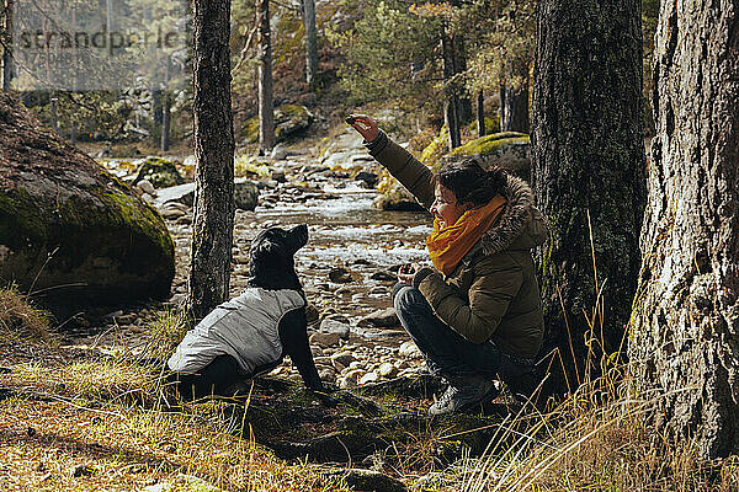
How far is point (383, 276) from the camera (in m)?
9.609
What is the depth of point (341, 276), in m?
9.445
